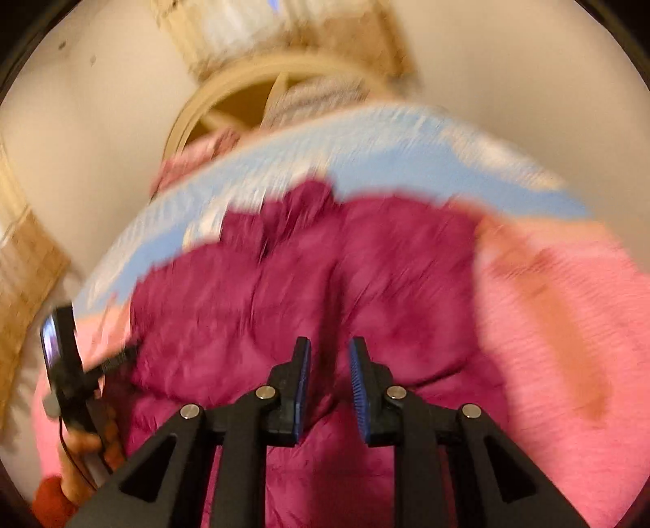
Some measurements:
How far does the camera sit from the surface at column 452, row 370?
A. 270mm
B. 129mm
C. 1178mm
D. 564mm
B. 129mm

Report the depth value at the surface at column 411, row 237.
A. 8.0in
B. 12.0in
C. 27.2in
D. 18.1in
A. 8.0in

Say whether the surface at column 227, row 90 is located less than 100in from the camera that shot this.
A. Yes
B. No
A. Yes

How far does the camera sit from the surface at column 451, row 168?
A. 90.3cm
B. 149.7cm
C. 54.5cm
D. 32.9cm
D. 32.9cm

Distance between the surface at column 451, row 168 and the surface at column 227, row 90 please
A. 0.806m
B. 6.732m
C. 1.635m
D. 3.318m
C. 1.635m

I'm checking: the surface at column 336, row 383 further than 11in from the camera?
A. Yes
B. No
B. No

